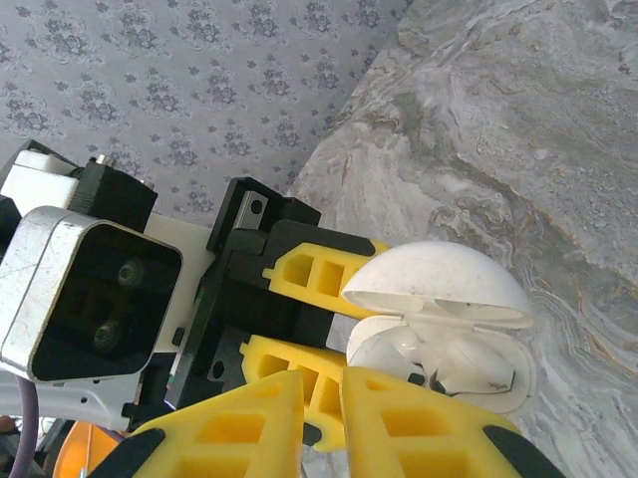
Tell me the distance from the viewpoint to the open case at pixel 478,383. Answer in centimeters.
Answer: It's about 8.7 centimeters away.
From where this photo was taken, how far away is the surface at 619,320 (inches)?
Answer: About 9.3 inches from the camera.
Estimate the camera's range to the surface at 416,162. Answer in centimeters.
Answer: The surface at 416,162 sits about 43.5 centimeters away.
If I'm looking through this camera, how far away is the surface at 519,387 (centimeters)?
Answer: The camera is 8.7 centimeters from the surface at 519,387.
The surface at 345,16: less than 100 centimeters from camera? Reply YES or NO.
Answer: YES
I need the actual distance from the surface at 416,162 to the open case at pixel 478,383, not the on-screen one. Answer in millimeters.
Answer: Best guess: 374 millimeters.
